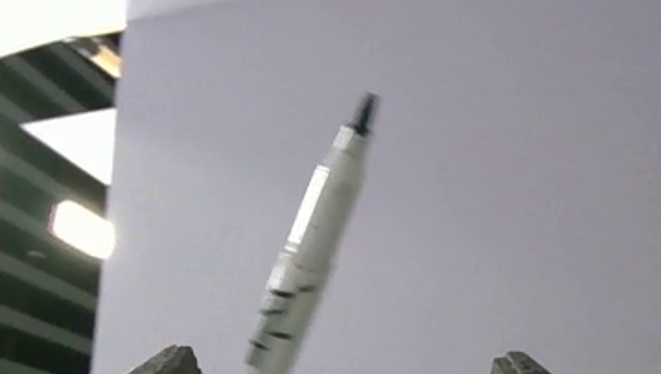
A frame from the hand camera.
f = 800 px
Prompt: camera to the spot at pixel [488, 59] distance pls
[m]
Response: 0.915

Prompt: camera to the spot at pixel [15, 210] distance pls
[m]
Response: 2.503

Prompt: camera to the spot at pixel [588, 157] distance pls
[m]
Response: 0.831

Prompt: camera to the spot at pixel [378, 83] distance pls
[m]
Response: 0.961

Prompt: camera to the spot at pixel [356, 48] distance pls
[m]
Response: 0.988

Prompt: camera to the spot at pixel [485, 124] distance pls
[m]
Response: 0.890

